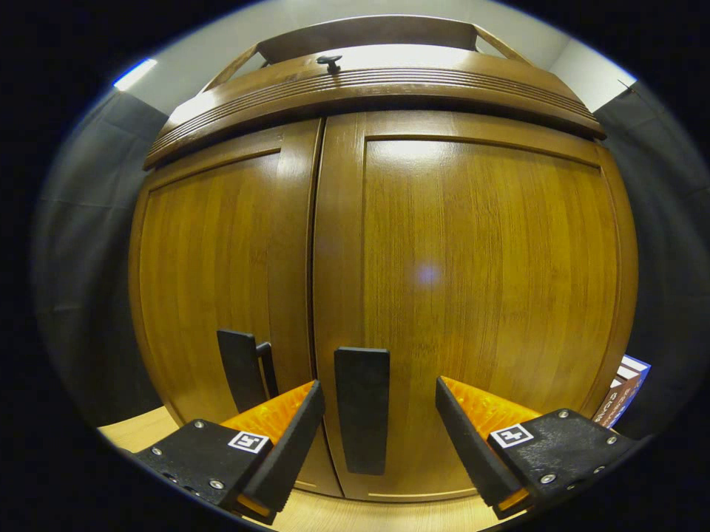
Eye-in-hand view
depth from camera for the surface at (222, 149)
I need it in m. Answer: 0.184 meters.
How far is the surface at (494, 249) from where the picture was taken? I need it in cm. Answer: 13.9 centimeters.
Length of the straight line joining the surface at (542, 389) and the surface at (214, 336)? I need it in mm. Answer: 295 millimeters.
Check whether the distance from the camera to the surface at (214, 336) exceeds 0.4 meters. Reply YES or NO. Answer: NO.
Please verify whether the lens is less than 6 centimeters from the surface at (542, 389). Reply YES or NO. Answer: NO.
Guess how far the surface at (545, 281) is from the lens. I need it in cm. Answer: 12.8 centimeters.
